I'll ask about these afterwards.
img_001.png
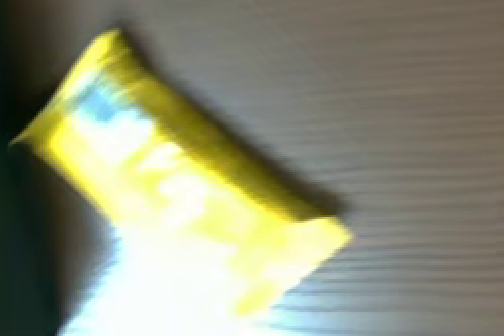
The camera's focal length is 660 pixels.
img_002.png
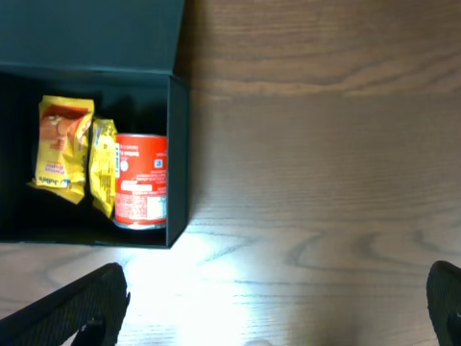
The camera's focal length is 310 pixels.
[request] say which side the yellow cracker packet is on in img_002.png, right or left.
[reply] left
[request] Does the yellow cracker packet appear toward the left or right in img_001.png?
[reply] left
